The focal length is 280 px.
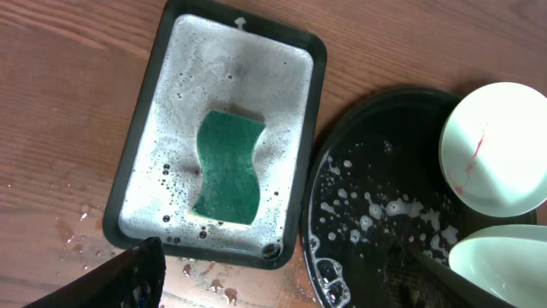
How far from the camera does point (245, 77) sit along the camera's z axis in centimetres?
33.2

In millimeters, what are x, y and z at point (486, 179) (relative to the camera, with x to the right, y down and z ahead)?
(305, 36, 397)

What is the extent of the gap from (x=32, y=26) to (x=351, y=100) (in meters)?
0.38

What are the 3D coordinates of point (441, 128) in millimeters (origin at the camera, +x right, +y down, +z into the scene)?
(235, -36, 391)

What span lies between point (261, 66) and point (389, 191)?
22.7cm

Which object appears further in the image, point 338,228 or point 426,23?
point 426,23

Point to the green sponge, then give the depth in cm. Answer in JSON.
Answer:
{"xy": [227, 167], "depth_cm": 29.0}

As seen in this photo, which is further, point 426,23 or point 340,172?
point 426,23

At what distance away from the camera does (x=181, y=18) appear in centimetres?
31.6

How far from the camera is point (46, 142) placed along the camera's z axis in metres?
0.28

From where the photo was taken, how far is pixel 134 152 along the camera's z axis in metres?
0.29

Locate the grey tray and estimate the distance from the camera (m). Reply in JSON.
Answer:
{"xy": [248, 85], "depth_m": 0.331}

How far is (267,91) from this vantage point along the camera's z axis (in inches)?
13.25

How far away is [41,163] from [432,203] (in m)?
0.46

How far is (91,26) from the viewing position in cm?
30.6

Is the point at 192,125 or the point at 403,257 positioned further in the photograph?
the point at 192,125

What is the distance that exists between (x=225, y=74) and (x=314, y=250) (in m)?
0.23

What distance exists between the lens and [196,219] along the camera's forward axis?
29.5cm

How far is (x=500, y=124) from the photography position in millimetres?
394
